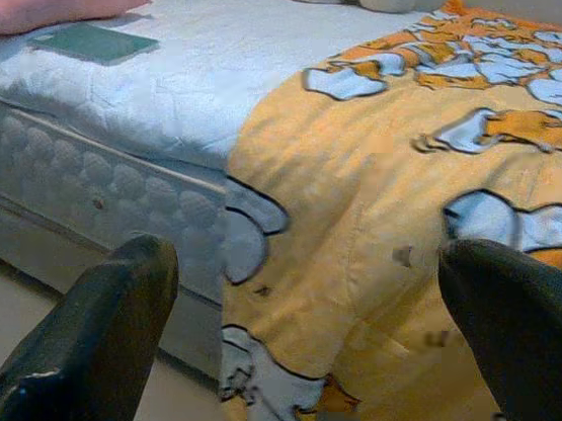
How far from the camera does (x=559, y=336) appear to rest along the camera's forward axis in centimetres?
6.6

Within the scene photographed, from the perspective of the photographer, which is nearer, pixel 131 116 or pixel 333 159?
pixel 333 159

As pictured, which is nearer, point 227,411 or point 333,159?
point 333,159

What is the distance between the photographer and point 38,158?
73.3cm

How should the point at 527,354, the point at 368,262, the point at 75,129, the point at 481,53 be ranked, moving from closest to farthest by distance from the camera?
the point at 527,354 < the point at 368,262 < the point at 75,129 < the point at 481,53

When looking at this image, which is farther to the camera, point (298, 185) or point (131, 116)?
point (131, 116)

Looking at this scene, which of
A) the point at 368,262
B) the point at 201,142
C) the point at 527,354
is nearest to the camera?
the point at 527,354

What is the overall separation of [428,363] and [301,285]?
0.541 feet

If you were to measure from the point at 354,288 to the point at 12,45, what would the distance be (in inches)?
30.27

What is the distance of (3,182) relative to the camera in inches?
33.10

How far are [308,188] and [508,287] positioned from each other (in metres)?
0.409

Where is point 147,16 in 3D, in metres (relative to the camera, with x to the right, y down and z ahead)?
(-0.338, -0.489, 1.034)

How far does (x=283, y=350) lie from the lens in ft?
1.648

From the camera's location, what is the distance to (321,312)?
470 millimetres

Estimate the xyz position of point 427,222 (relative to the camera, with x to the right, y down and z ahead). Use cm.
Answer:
(15.4, 1.3, 43.1)

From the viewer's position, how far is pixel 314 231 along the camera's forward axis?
18.90 inches

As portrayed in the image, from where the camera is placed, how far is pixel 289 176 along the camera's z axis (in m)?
0.497

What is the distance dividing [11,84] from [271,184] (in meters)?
0.522

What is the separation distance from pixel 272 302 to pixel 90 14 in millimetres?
788

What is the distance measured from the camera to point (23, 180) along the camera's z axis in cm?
79.5

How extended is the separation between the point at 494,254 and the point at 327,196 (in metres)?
0.392

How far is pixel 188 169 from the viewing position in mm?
582

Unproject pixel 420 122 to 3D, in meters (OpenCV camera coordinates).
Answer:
(0.176, -0.110, 0.519)
